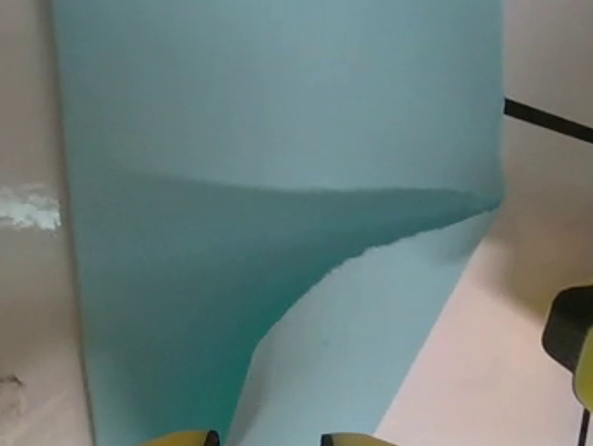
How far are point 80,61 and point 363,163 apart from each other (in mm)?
61

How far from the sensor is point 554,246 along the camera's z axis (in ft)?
0.596

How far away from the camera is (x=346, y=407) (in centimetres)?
14.6

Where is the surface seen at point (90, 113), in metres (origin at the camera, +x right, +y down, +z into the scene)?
(-0.033, -0.018, 0.107)

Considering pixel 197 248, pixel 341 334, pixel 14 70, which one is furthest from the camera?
pixel 341 334

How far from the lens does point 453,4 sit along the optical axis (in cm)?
15.1

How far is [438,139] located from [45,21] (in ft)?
0.286

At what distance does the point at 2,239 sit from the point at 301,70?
0.062 m

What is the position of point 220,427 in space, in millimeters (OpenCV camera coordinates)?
(-14, 38, 128)

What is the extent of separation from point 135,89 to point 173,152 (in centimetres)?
1.3

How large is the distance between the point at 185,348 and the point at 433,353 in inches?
2.51

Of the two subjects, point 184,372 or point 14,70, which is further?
point 184,372

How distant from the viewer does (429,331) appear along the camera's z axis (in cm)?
15.8

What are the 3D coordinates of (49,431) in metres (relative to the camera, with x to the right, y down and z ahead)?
(-0.040, 0.034, 0.109)

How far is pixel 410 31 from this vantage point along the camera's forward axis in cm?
14.4

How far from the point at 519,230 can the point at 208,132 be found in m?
0.090

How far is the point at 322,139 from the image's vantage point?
0.441ft

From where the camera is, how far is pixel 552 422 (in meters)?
0.190

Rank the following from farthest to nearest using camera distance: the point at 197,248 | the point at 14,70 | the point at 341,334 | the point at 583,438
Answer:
the point at 583,438 → the point at 341,334 → the point at 197,248 → the point at 14,70

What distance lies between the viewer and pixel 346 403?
0.478ft

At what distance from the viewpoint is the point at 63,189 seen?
106mm

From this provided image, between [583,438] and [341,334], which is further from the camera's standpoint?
[583,438]
